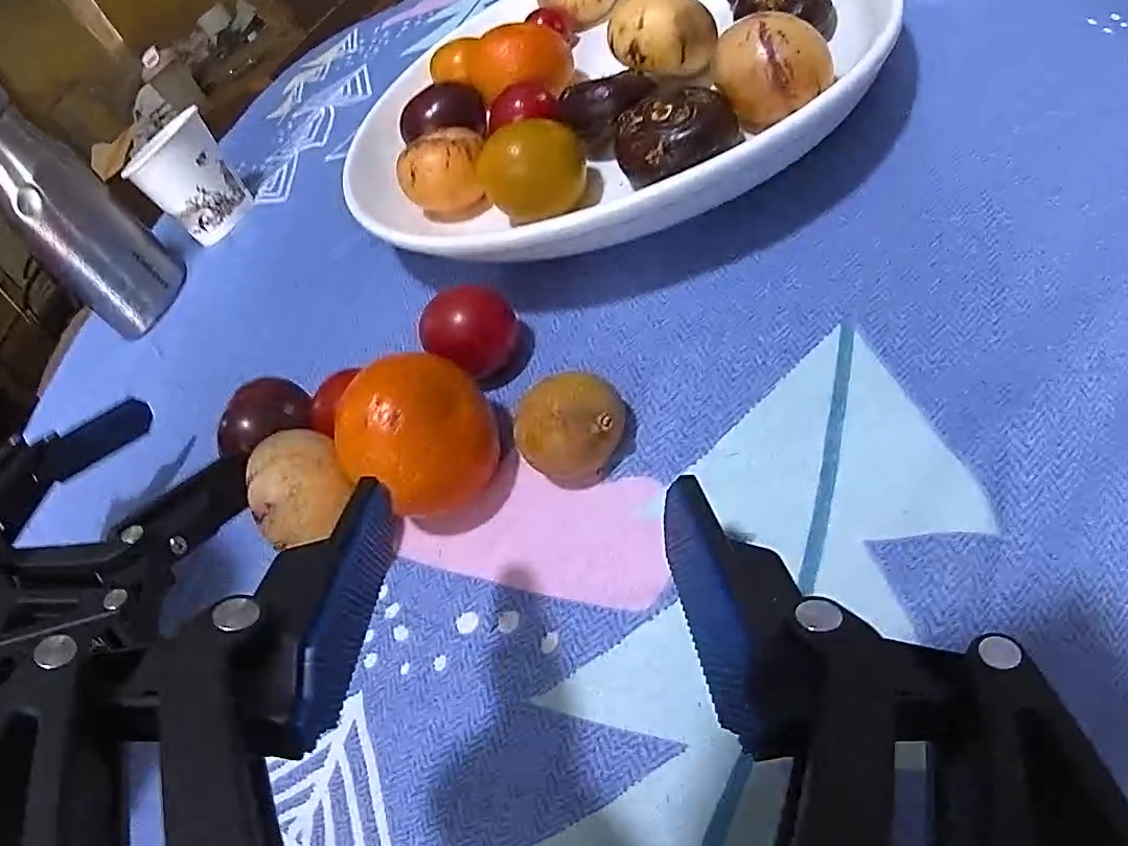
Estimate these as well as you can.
Question: How far away does the small brown-yellow fruit @ (570, 419) sit from the point where this was shot, in centimeters?
Answer: 15.9 centimeters

Question: Determine the physical width of the small brown-yellow fruit @ (570, 419). (in centimeters)
Answer: 2.7 centimeters

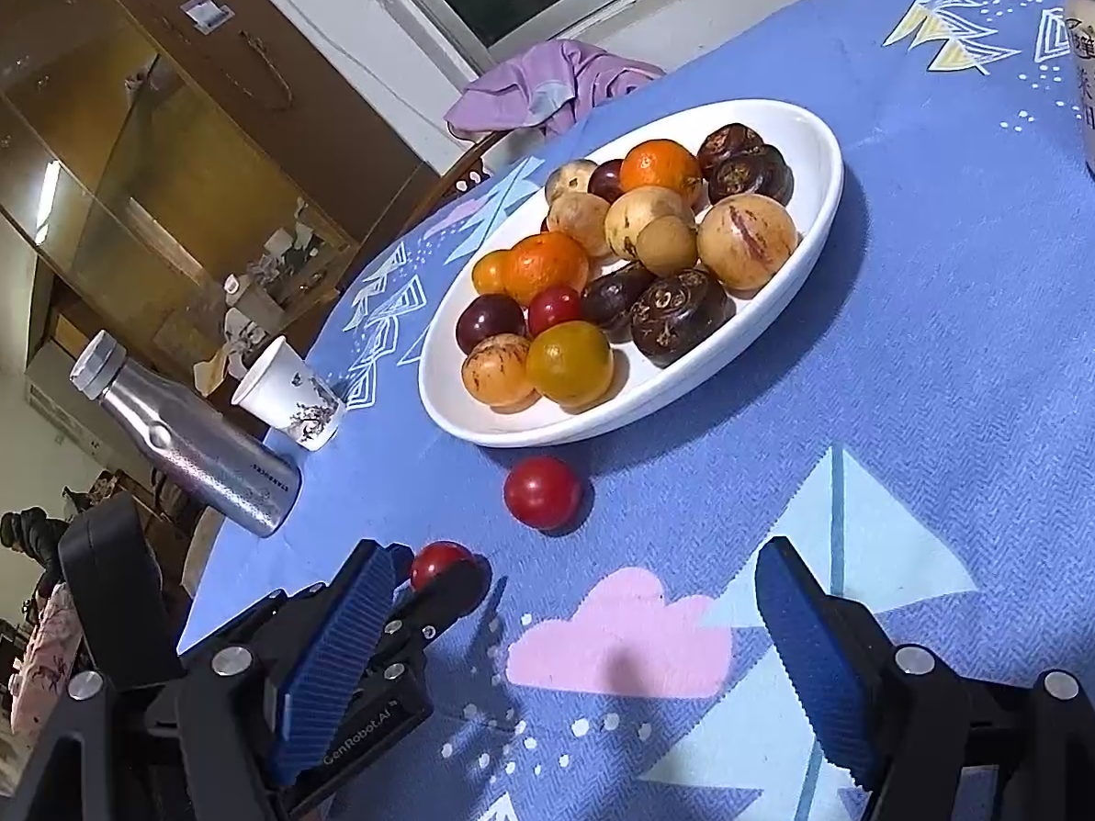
Question: How far away does the orange @ (550, 258) sit from the point where this was shot, in centimeters?
Answer: 29.9 centimeters

Question: Determine the physical width of the tomato @ (545, 494). (in centimeters)
Answer: 3.1 centimeters

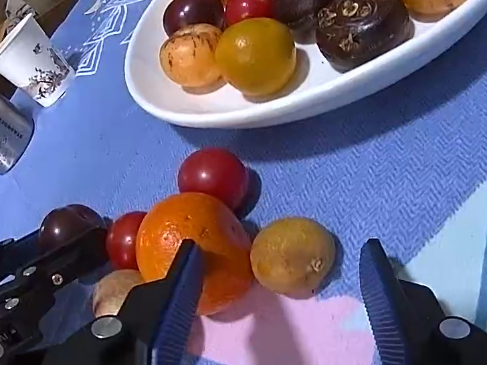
Question: How far away does the paper cup sit from the point where this was shot, in centimeters?
Answer: 34.4 centimeters

